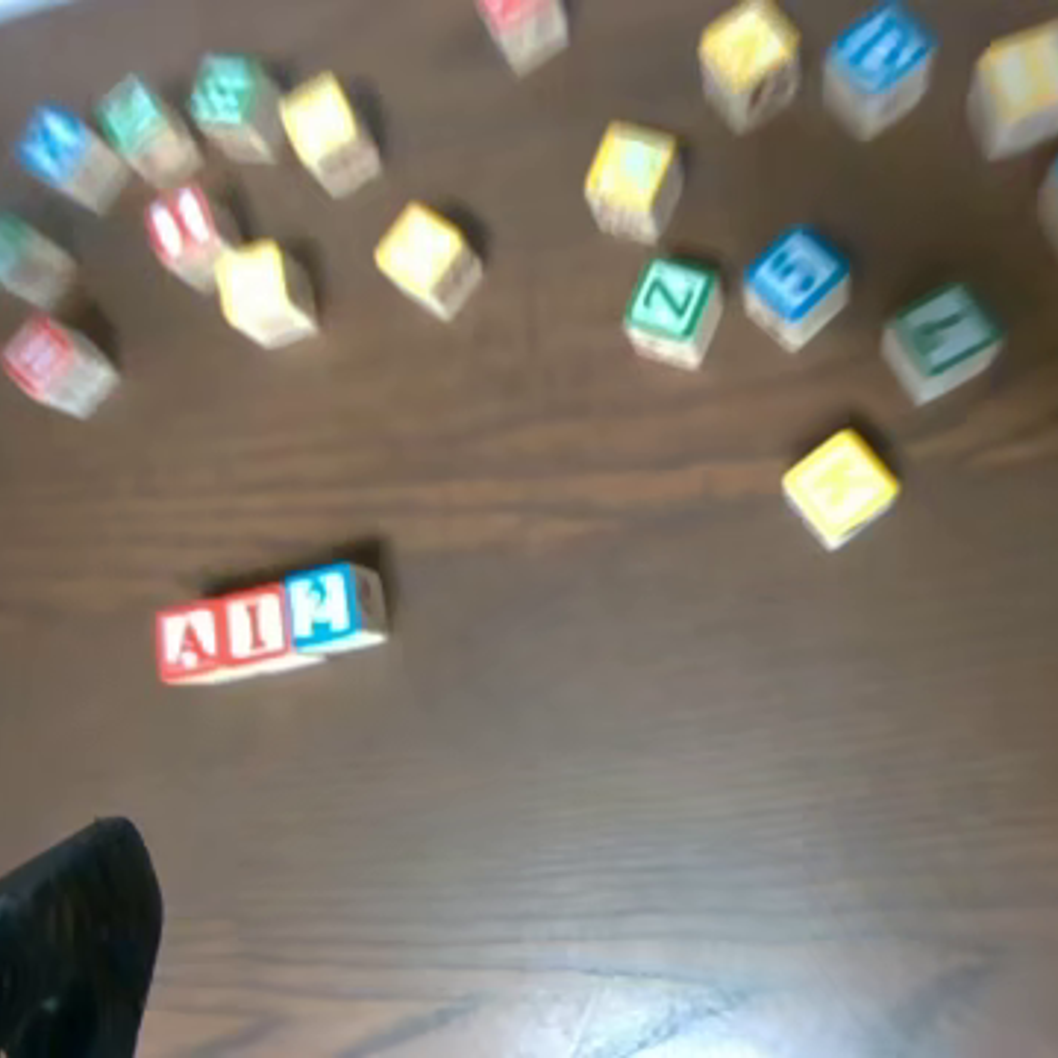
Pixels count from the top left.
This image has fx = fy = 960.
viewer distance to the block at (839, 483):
0.352 metres
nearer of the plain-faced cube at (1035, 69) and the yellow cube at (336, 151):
The plain-faced cube
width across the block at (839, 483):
0.036 metres
